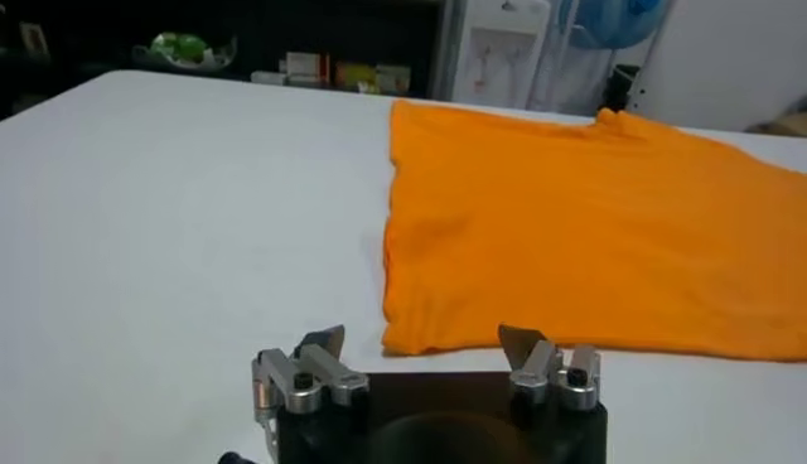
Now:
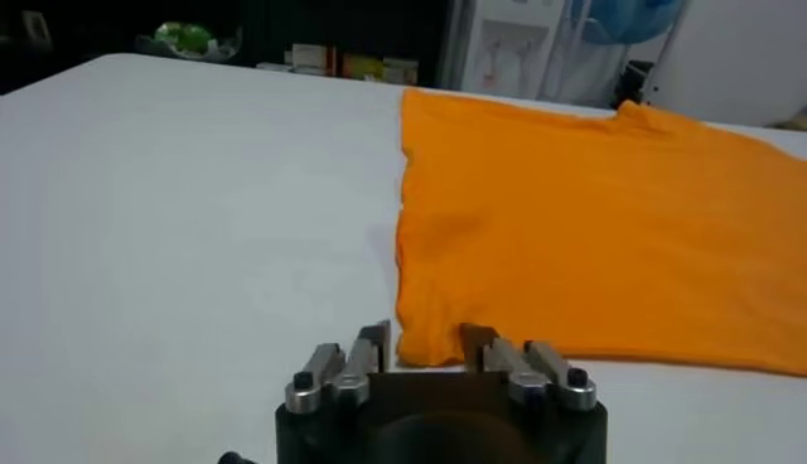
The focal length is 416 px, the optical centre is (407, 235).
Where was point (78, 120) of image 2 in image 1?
[87, 136]
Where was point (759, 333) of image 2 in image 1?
[710, 323]
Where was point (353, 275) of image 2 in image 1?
[345, 277]
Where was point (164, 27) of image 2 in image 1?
[160, 37]
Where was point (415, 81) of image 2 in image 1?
[407, 87]
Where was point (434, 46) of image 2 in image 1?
[426, 52]
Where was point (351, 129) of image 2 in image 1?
[343, 140]
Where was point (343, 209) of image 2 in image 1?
[336, 217]
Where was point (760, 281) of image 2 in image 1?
[716, 277]
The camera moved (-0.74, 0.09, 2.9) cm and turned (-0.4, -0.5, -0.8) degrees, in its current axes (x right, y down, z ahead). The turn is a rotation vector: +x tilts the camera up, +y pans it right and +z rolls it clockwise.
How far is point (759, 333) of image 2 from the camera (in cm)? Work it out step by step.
In image 1: (710, 323)
Lens distortion: small
Without the rotation = (710, 323) rotated by (0.4, 0.5, 0.8) degrees = (714, 325)
Shift in x = 714 - 759 = -45 px
Pixels from centre = 714 - 407 = 307 px
Depth = (focal length * move right - pixels from centre * move ahead) / shift = (416 * (-0.74) - 307 * 2.9) / (-45) = (-307.84 - 890.3) / (-45) = -1198.14 / (-45) = 26.6 cm
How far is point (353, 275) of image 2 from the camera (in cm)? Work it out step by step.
In image 1: (345, 277)
Lens distortion: small
Without the rotation = (345, 277) rotated by (0.4, 0.5, 0.8) degrees = (348, 273)
Shift in x = 348 - 353 = -5 px, too small to triangulate
Depth: about 27.2 cm
